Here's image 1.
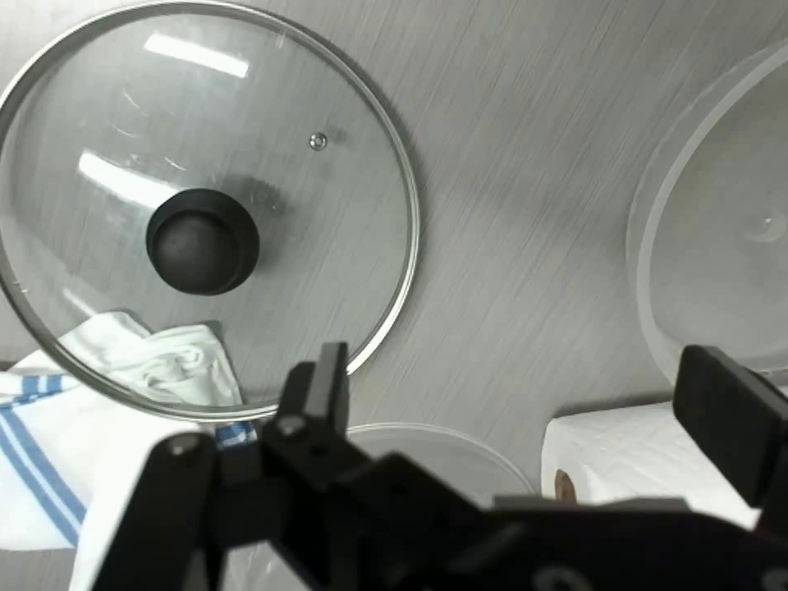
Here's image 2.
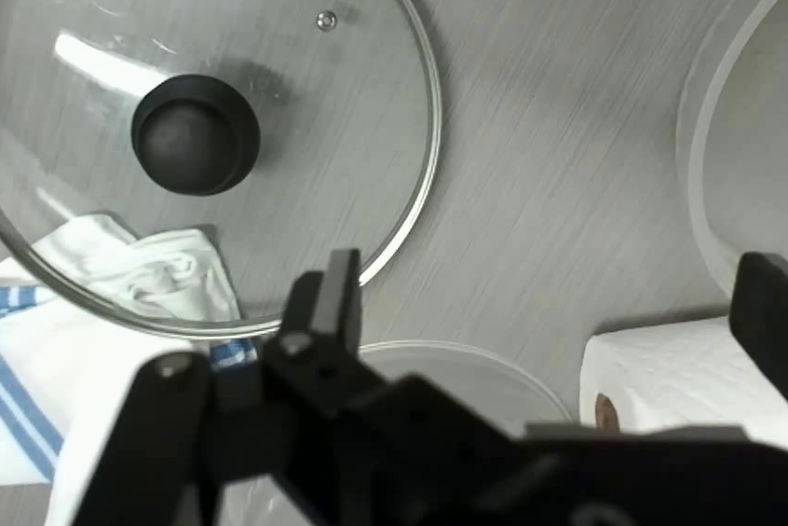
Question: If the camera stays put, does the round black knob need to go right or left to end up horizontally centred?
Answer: right

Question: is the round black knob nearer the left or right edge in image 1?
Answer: left

